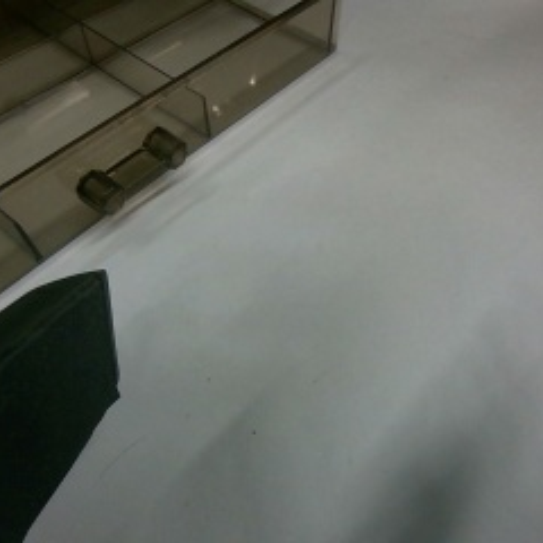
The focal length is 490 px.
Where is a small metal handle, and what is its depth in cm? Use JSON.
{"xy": [107, 186], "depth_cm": 14.1}
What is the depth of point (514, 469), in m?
0.119
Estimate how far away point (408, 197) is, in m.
0.168
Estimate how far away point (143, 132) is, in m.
0.149
